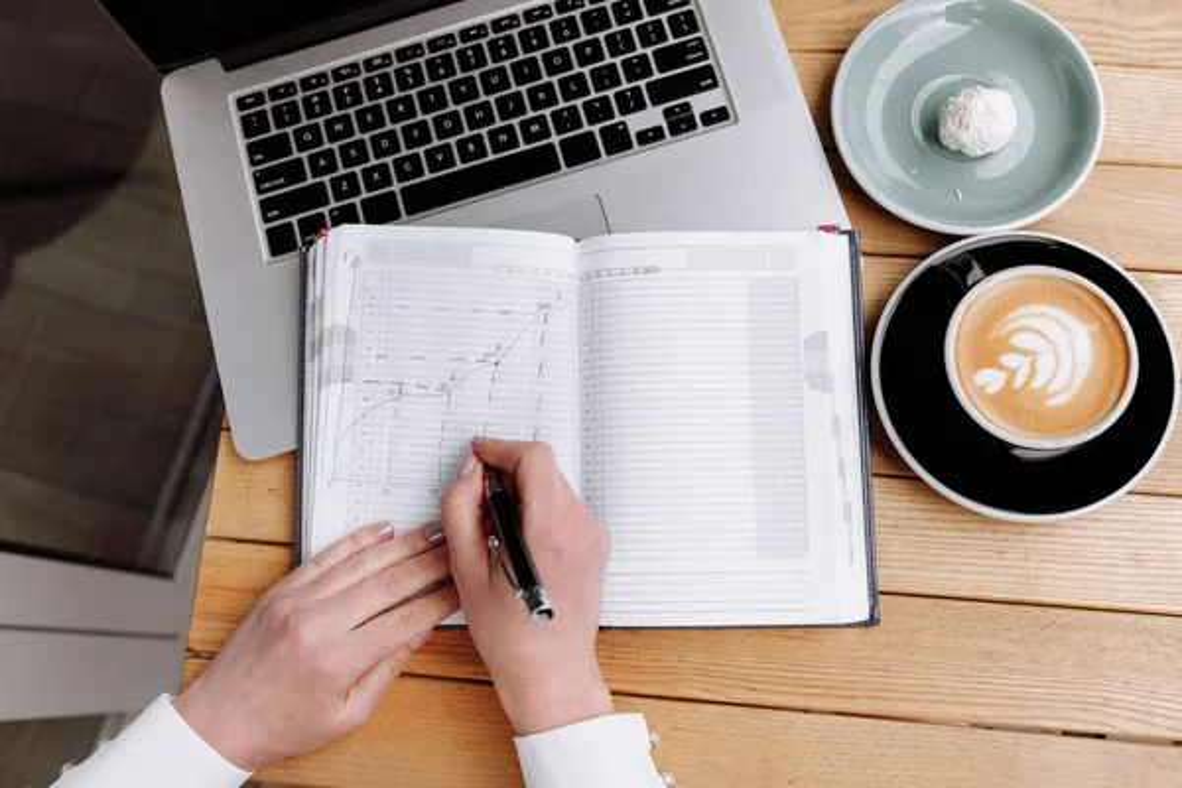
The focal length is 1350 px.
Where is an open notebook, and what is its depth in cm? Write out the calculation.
Position in the image: (615, 400)
Edges: (304, 326), (867, 467)
Apparent size = √((867 - 304)² + (467 - 326)²) = 580 px
True size ≈ 31.0 cm
Depth = focal length × true size / apparent size = 1350 × 31.0 / 580 = 72.2 cm
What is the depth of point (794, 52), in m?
0.78
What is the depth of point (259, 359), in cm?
74.9
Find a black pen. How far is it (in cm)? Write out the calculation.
Position in the image: (515, 550)
Edges: (485, 467), (542, 623)
Apparent size = √((542 - 485)² + (623 - 467)²) = 166 px
True size ≈ 8.2 cm
Depth = focal length × true size / apparent size = 1350 × 8.2 / 166 = 66.7 cm
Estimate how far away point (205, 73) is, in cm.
78.1
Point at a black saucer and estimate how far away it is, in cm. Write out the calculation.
Position in the image: (982, 452)
Edges: (875, 337), (1159, 452)
Apparent size = √((1159 - 875)² + (452 - 337)²) = 306 px
True size ≈ 15.9 cm
Depth = focal length × true size / apparent size = 1350 × 15.9 / 306 = 70.1 cm
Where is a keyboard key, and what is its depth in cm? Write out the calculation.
Position in the image: (481, 180)
Edges: (402, 201), (556, 156)
Apparent size = √((556 - 402)² + (201 - 156)²) = 160 px
True size ≈ 9.0 cm
Depth = focal length × true size / apparent size = 1350 × 9.0 / 160 = 75.9 cm
